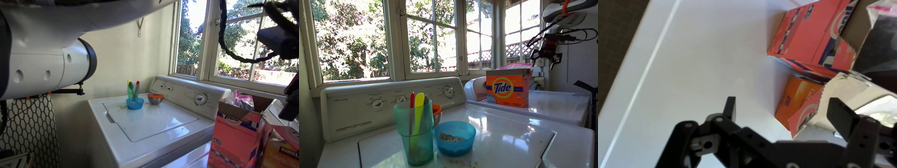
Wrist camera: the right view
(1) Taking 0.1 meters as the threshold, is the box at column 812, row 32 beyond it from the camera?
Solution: yes
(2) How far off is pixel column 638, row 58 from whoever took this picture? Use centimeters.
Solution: Depth: 29.6 centimeters.
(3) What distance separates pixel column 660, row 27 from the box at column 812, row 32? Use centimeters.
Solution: Looks like 25.0 centimeters.
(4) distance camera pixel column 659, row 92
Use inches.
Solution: It's about 12.6 inches away.
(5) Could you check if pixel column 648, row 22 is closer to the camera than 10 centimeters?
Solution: no
